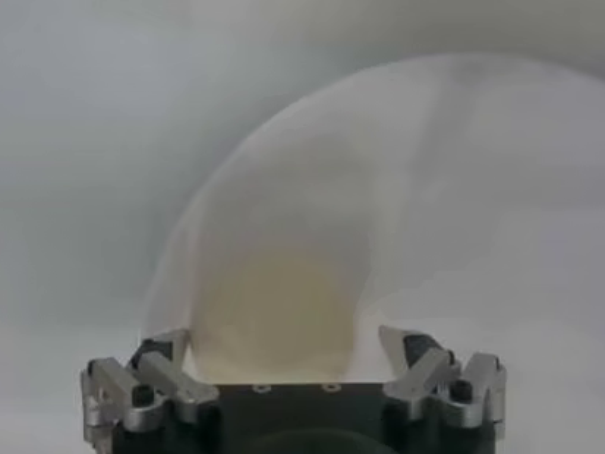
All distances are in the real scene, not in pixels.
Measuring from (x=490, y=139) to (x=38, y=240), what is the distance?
22.5 centimetres

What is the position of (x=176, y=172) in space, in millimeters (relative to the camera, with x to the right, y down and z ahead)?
(-62, -27, 231)

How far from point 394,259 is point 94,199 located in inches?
5.93

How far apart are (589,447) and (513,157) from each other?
0.142 m

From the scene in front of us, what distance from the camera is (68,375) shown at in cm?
23.1

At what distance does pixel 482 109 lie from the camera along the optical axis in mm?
228

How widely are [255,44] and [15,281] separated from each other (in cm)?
16.9

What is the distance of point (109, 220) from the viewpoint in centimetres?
23.1

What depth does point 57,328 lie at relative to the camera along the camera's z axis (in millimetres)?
231

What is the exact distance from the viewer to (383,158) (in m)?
0.230

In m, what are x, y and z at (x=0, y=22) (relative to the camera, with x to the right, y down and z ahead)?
(-0.154, -0.104, 0.230)

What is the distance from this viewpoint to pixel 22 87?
0.231m

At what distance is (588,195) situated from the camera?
0.761ft

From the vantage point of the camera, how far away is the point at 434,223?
23.5cm

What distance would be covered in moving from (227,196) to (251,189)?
12 mm

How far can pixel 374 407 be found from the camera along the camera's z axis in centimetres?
15.4

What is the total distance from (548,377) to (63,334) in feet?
0.775

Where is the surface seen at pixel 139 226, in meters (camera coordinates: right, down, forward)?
(-0.080, 0.000, 0.231)
